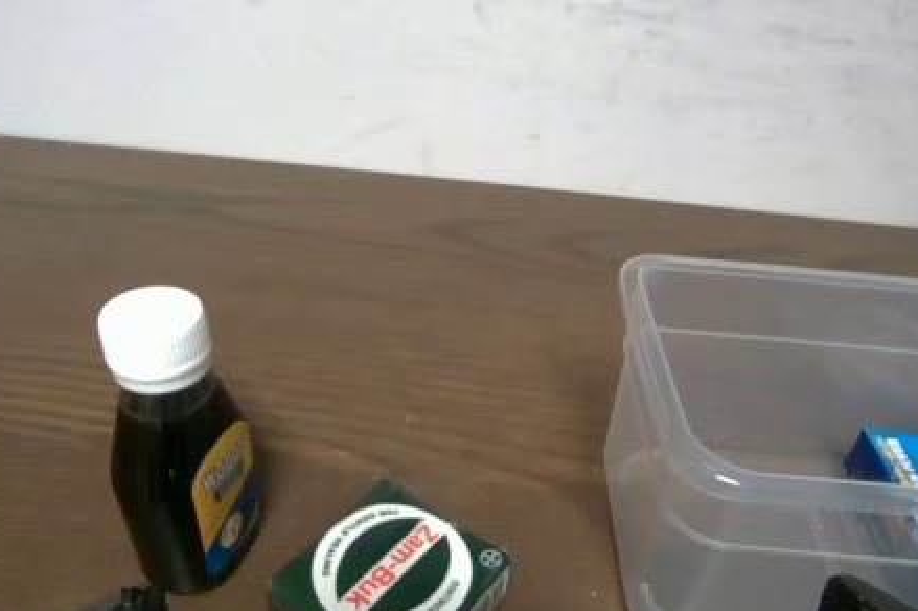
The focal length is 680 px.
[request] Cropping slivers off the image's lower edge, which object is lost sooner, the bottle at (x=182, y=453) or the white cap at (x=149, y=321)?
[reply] the bottle
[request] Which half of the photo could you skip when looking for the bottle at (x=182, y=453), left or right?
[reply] right
